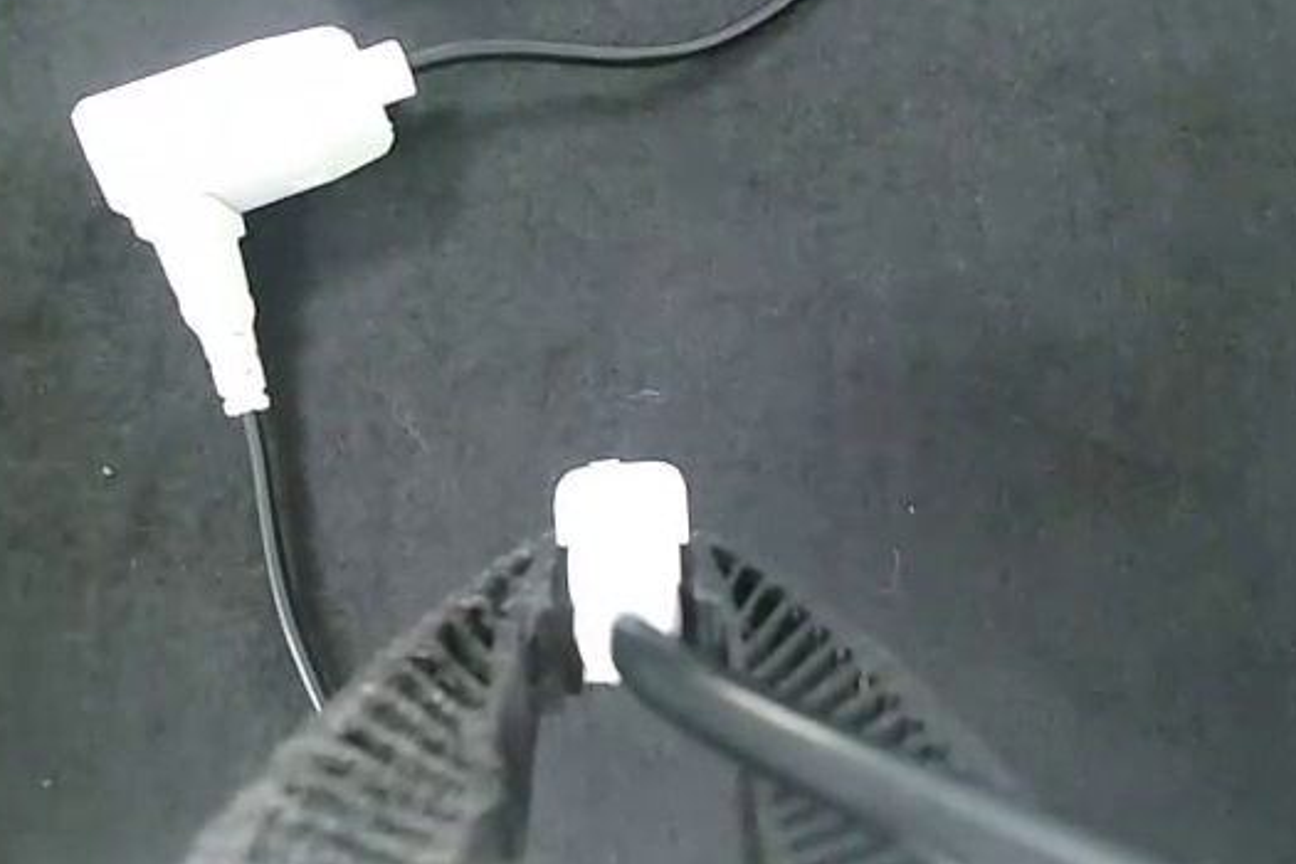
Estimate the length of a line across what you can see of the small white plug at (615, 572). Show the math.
Real size ≈ 1.2 cm
Opposite edges: (569, 572), (680, 572)
Size in pixels = 680 - 569 = 111 px
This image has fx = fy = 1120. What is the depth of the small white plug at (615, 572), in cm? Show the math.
Depth = focal length * real size / size in pixels = 1120 * 1.2 / 111 = 12.1 cm
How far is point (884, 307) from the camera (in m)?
0.225
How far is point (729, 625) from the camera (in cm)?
11.4
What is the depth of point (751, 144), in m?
0.227
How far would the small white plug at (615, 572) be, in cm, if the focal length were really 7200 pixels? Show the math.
Depth = focal length * real size / size in pixels = 7200 * 1.2 / 111 = 77.8 cm
